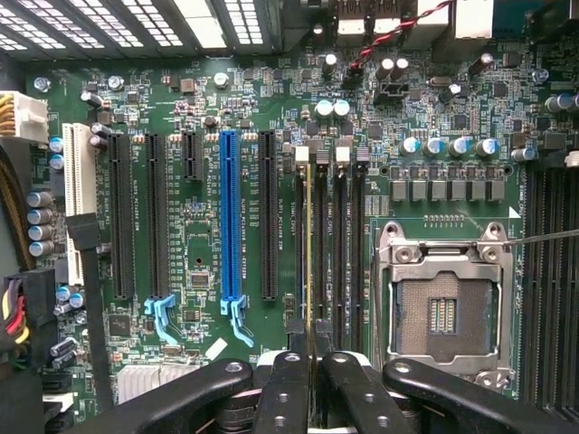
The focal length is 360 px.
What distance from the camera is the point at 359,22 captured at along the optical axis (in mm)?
174

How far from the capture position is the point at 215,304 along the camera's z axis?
0.201m

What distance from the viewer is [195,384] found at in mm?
91

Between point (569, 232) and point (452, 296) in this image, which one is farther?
point (452, 296)

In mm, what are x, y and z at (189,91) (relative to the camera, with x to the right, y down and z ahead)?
(-54, -70, 192)

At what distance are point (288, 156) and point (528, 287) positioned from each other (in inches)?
5.81

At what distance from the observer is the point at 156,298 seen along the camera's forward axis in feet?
0.629

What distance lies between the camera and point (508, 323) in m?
0.193

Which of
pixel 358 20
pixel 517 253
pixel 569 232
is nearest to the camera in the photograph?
pixel 569 232

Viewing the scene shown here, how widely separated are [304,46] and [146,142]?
99 millimetres

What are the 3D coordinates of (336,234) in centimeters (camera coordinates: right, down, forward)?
(2.6, 0.7, 19.3)

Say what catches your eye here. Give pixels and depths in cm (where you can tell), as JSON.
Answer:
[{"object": "ram", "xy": [309, 262]}, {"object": "empty socket", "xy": [441, 308], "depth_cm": 19.5}]

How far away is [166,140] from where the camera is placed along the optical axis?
0.196m

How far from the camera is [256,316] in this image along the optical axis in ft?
0.657

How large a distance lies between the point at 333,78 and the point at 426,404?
15.9 cm

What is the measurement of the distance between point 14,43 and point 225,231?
141 mm

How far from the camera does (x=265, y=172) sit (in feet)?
0.613
